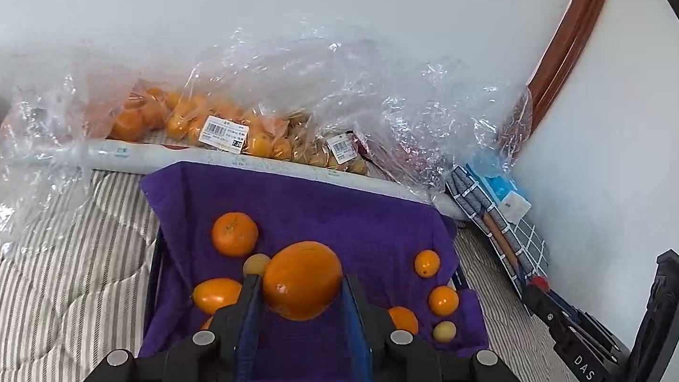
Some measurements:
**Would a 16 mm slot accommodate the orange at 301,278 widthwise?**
No.

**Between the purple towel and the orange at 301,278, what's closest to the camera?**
The orange.

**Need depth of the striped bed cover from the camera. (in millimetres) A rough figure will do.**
About 188 mm.

